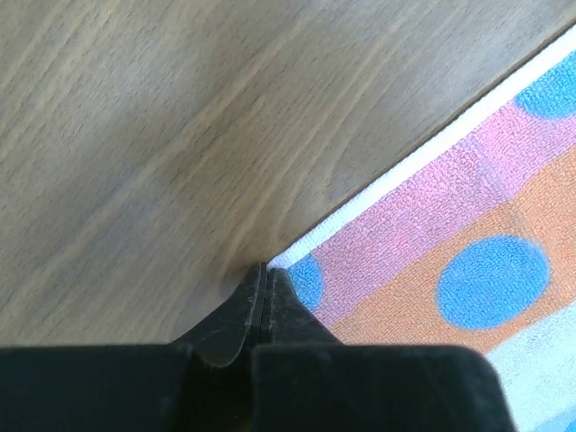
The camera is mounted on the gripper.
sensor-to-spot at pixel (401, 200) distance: 14.7 cm
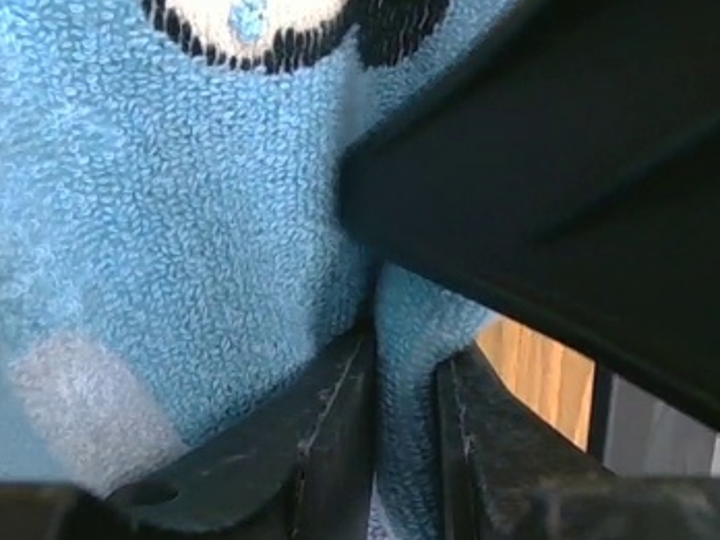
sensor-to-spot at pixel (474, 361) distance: 12.0 cm
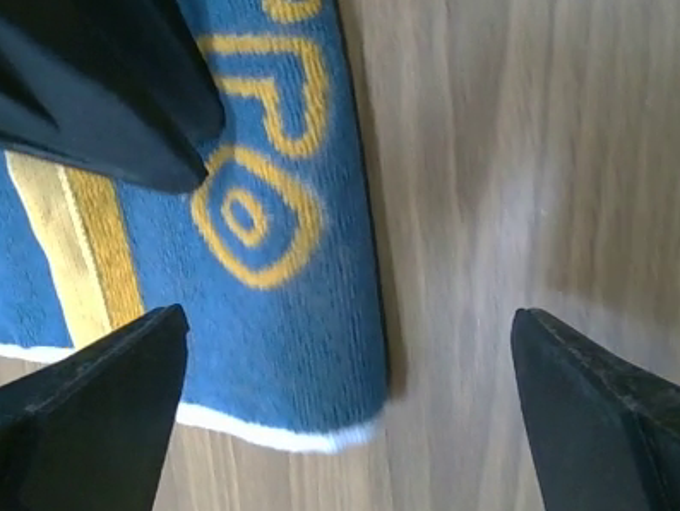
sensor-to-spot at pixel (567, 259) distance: 15.7 cm
